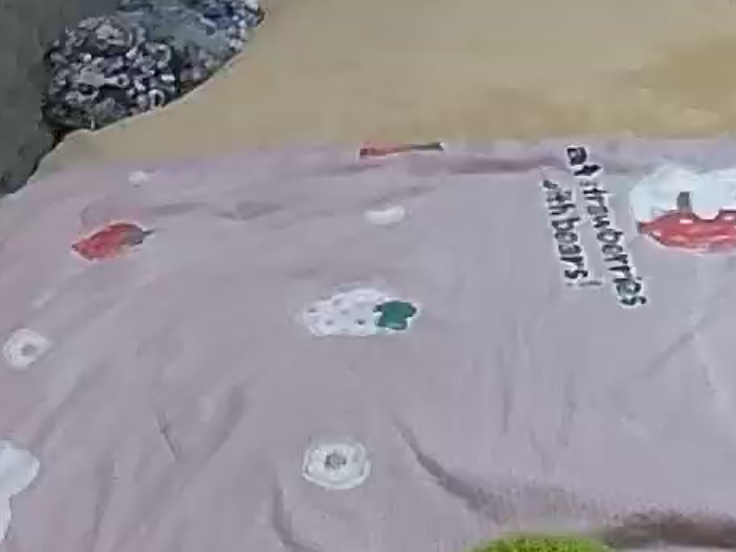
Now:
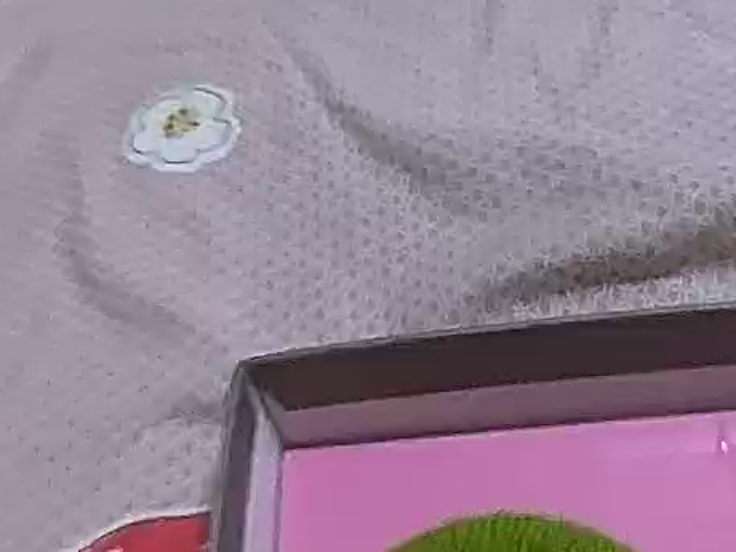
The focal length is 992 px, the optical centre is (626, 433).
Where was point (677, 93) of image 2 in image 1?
[609, 455]
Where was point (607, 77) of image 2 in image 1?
[571, 446]
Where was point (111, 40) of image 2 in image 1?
[278, 401]
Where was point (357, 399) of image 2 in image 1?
out of view
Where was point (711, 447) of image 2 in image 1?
out of view
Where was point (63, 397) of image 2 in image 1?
out of view
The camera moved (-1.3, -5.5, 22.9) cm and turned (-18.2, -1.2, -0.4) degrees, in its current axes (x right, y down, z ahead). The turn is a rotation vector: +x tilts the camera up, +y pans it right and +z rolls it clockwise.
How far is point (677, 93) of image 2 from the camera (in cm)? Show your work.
In image 1: (609, 455)
Lens distortion: too large to triangulate
Depth by eye ≈ 26.8 cm
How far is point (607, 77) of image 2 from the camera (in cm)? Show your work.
In image 1: (571, 446)
Lens distortion: too large to triangulate
Depth by eye ≈ 27.0 cm
